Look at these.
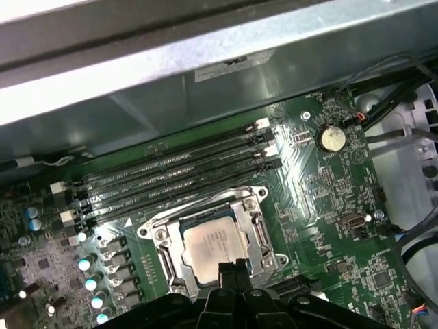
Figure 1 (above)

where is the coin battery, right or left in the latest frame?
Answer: Right
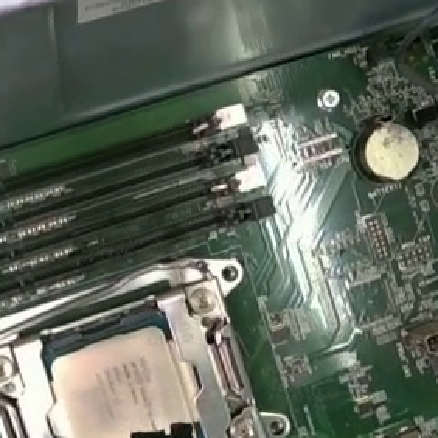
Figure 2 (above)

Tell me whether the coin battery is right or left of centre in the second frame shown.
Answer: Right
